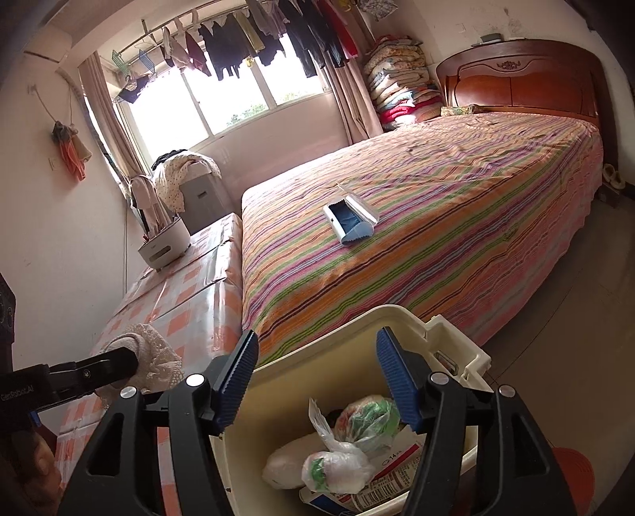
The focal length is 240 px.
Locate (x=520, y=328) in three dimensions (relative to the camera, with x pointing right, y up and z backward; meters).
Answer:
(0.608, -0.174, -0.530)

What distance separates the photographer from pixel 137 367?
11.6 centimetres

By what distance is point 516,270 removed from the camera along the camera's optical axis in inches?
16.46

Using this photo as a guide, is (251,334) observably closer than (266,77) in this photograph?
Yes

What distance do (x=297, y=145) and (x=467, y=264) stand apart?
2.64 metres

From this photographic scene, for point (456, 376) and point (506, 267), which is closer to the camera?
point (456, 376)

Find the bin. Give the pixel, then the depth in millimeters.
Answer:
(359, 322), 232 millimeters

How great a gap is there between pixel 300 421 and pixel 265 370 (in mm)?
92

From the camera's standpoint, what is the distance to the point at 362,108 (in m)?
2.26

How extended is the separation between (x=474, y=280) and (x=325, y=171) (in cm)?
75.6

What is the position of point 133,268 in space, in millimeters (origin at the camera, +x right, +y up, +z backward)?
(-1109, 12, -1167)

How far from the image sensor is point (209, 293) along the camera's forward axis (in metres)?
0.44

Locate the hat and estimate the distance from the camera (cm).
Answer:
[159,353], 13.2 cm

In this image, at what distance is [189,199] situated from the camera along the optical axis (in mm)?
1910

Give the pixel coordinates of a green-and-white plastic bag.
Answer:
(365,421)

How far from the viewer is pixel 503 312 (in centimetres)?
45.5

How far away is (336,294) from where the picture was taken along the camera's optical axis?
313 mm

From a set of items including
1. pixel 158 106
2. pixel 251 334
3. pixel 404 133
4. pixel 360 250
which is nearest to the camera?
pixel 251 334

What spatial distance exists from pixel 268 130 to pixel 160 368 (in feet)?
9.21

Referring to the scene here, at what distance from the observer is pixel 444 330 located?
0.18 m
